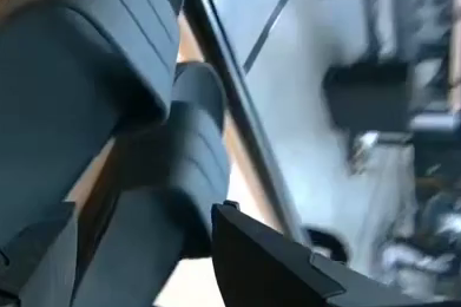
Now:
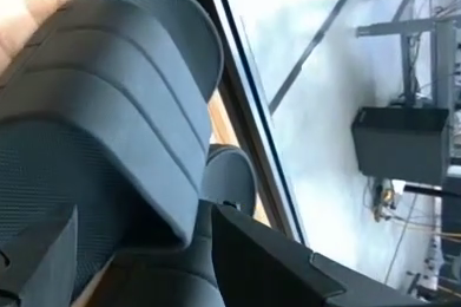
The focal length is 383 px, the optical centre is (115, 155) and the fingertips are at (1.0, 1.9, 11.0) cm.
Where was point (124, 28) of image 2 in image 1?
out of view
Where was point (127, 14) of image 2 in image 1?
out of view
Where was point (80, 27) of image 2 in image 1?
out of view
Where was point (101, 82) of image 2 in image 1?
out of view
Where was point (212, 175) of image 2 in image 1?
[184, 86]
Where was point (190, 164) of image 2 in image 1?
[160, 46]
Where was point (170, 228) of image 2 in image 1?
[152, 98]
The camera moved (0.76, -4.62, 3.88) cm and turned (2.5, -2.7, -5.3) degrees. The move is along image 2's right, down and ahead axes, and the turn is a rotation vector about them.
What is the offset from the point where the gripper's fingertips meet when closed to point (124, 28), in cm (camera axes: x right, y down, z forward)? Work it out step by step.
Same point in image 1: out of view, so can't triangulate
Estimated depth ≈ 14.6 cm
Right of the camera = (x − centre x) × depth / focal length = (124 − 115) × 14.6 / 383 = 0.3 cm
Down from the camera = (y − centre y) × depth / focal length = (28 − 155) × 14.6 / 383 = -4.8 cm
From the fingertips = (right, down, depth) − fingertips = (0.3, -4.8, 14.6) − (1.0, 1.9, 11.0) = (-0.7, -6.7, 3.6) cm
Would closing now pinch that exact spot? no
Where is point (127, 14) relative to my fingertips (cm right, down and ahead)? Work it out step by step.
Same point in image 1: out of view, so can't triangulate
Estimated depth ≈ 15.1 cm
Right of the camera = (x − centre x) × depth / focal length = (127 − 115) × 15.1 / 383 = 0.5 cm
Down from the camera = (y − centre y) × depth / focal length = (14 − 155) × 15.1 / 383 = -5.6 cm
From the fingertips = (right, down, depth) − fingertips = (0.5, -5.6, 15.1) − (1.0, 1.9, 11.0) = (-0.5, -7.5, 4.1) cm
Would closing now pinch that exact spot? no
